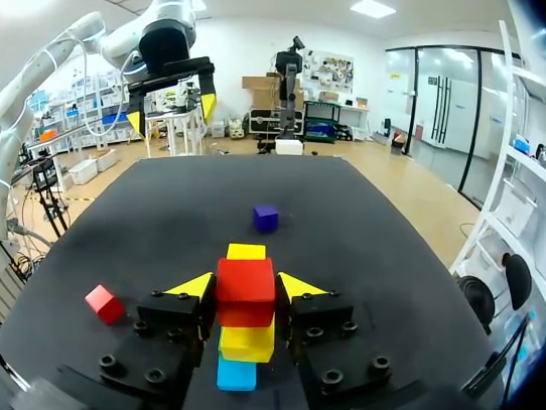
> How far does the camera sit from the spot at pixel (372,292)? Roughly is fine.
23 cm
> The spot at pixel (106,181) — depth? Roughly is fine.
207 cm
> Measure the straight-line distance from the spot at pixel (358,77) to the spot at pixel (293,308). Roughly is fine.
503 cm
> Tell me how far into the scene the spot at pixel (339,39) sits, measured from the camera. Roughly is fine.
334 cm
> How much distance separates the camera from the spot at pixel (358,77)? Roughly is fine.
378 cm
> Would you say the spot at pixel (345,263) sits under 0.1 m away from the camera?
no
